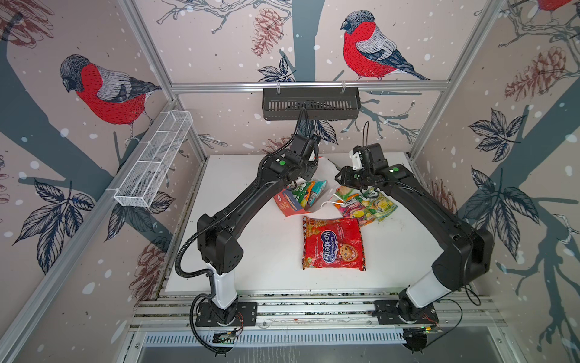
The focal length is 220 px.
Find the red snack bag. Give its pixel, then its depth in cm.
(335, 242), 85.3 cm
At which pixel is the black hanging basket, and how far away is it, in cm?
(275, 105), 95.4 cm
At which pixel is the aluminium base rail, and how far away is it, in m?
(280, 312), 0.763 m
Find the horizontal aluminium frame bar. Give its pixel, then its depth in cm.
(174, 86), 94.3 cm
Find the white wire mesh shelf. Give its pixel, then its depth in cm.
(139, 186), 71.8 cm
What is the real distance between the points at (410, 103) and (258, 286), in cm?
103.9
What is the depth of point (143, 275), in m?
0.807
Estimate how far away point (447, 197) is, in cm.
98.5
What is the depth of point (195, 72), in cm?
92.2
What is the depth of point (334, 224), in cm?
91.5
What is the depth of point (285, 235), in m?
0.941
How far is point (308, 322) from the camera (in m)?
0.733
